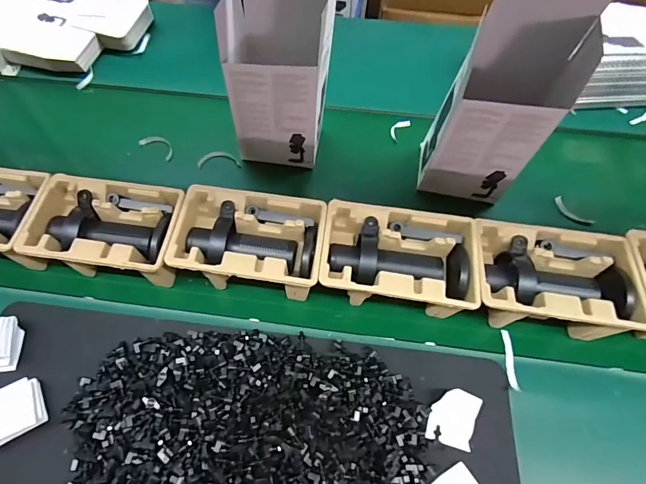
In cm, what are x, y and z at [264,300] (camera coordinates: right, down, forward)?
(-10.3, 10.1, 65.6)

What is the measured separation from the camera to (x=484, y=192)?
75.0 cm

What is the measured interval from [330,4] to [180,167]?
0.413 m

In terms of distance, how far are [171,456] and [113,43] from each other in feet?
2.985

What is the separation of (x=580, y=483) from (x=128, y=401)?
620mm

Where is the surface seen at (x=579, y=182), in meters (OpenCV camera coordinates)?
(0.908, -0.212, 1.463)

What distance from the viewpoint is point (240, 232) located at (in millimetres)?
611

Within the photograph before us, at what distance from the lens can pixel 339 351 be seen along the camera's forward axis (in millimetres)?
592

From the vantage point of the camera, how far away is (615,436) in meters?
0.587

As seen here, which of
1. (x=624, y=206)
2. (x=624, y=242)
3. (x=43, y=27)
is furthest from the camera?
(x=624, y=206)

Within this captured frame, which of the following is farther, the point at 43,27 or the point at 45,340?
the point at 43,27

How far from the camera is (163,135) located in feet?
2.565

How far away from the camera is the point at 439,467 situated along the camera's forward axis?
53.4 centimetres

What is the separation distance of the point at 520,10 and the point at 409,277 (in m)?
0.401

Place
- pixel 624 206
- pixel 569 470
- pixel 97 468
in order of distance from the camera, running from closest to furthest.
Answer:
1. pixel 97 468
2. pixel 569 470
3. pixel 624 206

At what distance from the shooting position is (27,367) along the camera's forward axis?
553mm

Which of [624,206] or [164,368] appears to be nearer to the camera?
[164,368]

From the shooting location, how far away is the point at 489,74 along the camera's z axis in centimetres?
62.7

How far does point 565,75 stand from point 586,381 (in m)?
0.464

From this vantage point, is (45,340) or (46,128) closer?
(45,340)

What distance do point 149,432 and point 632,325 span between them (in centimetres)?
66.4

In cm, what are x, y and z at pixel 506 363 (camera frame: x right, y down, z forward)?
(27.9, 18.6, 61.8)

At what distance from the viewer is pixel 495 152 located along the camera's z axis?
65.5cm
